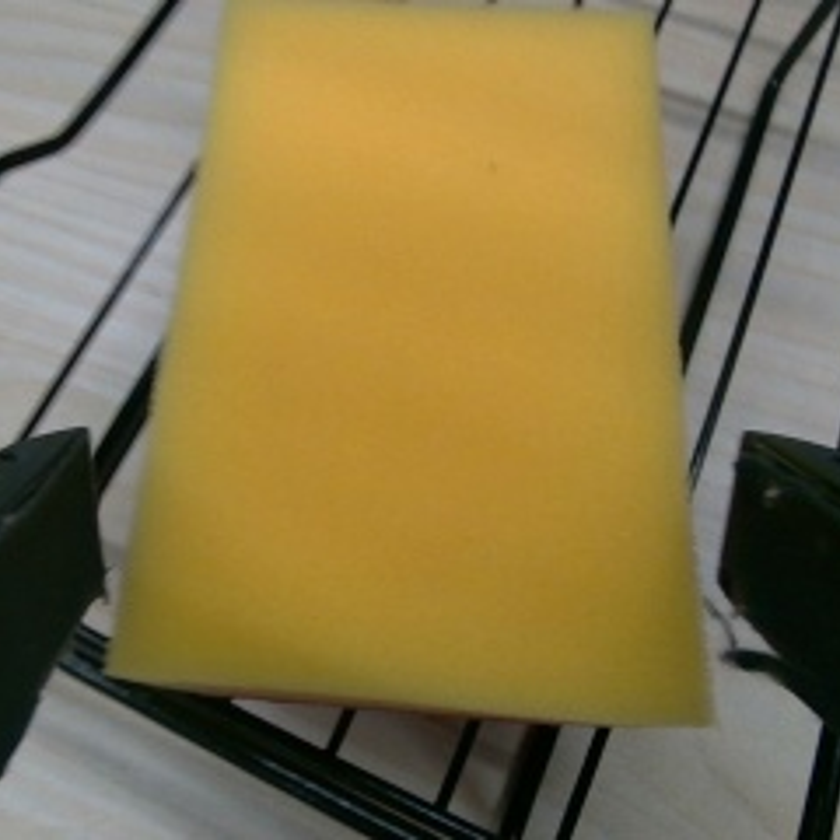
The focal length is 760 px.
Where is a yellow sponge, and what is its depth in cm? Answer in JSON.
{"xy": [411, 547], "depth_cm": 8.8}
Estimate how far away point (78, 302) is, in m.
0.18
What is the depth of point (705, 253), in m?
0.18
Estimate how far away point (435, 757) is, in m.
0.14
